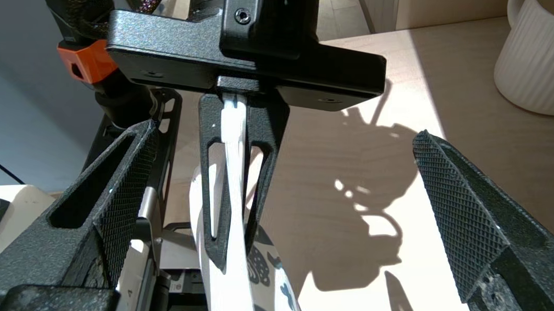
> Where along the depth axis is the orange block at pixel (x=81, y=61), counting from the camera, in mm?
Approximately 456 millimeters.
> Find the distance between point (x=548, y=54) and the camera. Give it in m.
Approximately 0.284 meters.
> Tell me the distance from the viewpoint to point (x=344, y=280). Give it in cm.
Approximately 26.5 centimeters.
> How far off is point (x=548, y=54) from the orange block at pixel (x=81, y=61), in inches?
Approximately 20.7 inches.
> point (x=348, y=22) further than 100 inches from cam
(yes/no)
No.
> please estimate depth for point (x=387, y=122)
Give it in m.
Approximately 0.350 meters.
